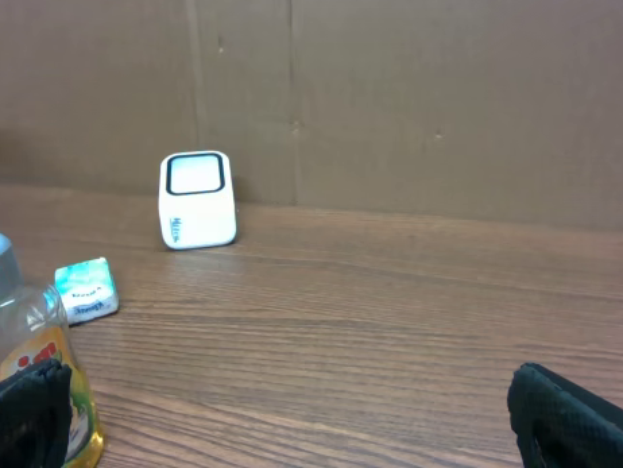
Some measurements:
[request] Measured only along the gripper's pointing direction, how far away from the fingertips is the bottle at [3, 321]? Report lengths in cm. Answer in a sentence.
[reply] In the gripper's forward direction, the gap from the tips to the bottle at [3, 321] measures 10.3 centimeters.
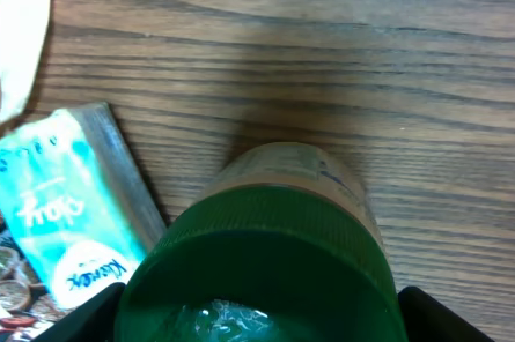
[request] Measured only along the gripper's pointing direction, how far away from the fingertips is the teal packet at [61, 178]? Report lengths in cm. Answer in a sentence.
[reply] In the gripper's forward direction, the gap from the tips to the teal packet at [61, 178] measures 5.4 centimeters.
